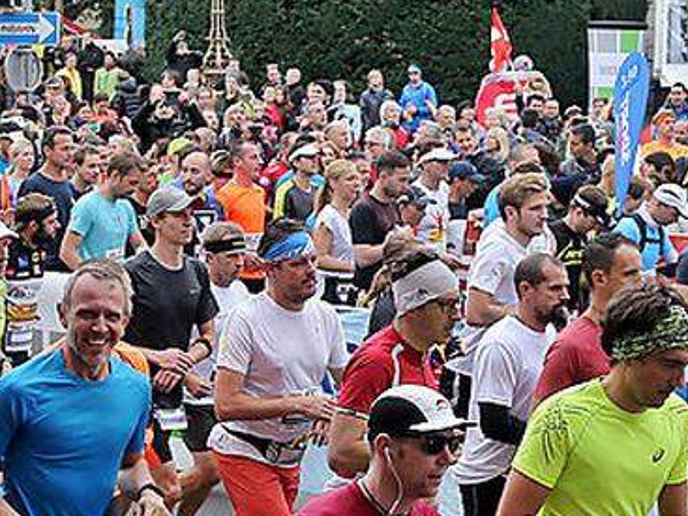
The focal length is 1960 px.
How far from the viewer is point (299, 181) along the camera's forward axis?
14.1 meters

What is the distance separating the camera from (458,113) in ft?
79.0

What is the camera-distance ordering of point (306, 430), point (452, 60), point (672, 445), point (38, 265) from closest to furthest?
1. point (672, 445)
2. point (306, 430)
3. point (38, 265)
4. point (452, 60)

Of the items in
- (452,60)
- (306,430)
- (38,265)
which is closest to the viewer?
(306,430)

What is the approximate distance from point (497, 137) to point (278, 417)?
10516 mm

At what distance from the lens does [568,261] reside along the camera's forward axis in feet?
30.8

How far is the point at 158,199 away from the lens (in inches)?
344

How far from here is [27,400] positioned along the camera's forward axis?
19.4 ft

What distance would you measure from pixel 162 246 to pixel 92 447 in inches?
112

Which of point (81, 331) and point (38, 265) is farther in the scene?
point (38, 265)

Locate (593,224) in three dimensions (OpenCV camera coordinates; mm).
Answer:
(1304, -177, 10211)

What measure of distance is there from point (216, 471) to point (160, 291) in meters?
0.84

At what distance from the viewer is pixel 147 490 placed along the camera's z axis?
6.08 meters

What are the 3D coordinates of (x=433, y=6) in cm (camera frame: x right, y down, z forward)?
(132, -368, 2850)

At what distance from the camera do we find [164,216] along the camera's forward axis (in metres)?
8.67

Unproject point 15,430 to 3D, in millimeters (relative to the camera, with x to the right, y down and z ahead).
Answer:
(-985, 517, 5901)

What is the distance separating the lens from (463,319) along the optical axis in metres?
8.98

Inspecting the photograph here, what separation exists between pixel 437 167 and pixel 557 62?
15.8m

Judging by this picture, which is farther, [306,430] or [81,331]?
[306,430]

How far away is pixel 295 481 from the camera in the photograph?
7.79 meters

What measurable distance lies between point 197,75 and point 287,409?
18.0 metres

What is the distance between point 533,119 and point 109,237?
988 centimetres
